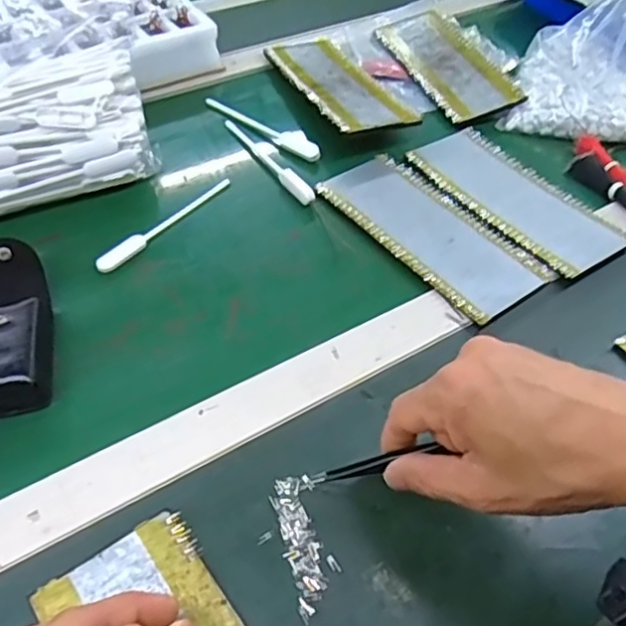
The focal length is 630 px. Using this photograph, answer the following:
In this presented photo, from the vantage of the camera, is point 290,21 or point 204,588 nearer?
point 204,588

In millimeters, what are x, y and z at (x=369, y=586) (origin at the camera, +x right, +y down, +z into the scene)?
(31, 149, 345)

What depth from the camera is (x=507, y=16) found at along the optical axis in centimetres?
83.1

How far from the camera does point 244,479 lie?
0.380 metres

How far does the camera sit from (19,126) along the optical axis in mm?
496

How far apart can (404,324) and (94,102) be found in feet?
1.002

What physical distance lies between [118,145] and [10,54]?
0.547 feet

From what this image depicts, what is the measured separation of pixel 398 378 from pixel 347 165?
25.1 centimetres

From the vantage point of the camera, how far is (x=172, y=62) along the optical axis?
2.114 feet

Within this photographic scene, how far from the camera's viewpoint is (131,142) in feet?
1.750

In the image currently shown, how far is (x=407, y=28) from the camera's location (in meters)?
0.745

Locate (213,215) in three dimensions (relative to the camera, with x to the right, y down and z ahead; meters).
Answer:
(-0.085, -0.083, 0.539)

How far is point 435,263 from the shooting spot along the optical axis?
50.4 cm

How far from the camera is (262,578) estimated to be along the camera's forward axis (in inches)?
13.48

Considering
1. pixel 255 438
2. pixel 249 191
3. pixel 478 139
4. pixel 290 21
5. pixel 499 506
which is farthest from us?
pixel 290 21

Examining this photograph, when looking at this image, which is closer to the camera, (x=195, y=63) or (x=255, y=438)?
(x=255, y=438)

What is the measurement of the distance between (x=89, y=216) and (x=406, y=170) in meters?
0.282

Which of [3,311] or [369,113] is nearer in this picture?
[3,311]

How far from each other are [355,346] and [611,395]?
19.6cm

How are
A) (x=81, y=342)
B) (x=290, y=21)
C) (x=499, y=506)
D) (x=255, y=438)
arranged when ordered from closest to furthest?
(x=499, y=506), (x=255, y=438), (x=81, y=342), (x=290, y=21)

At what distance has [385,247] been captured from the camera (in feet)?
1.682

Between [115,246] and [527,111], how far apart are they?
422 millimetres

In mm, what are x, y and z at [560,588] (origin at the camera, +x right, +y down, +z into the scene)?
(137, 152, 350)
